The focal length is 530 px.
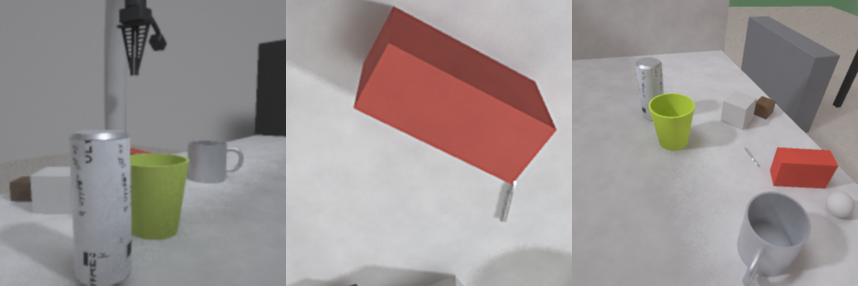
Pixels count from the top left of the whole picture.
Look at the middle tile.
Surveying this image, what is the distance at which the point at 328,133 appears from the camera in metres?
0.35

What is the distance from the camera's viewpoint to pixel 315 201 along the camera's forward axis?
38.1cm

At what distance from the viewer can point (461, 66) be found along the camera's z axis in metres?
0.29

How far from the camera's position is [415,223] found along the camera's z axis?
392 mm

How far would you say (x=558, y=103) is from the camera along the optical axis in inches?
13.60

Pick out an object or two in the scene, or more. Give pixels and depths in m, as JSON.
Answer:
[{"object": "block", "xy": [453, 98], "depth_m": 0.274}]
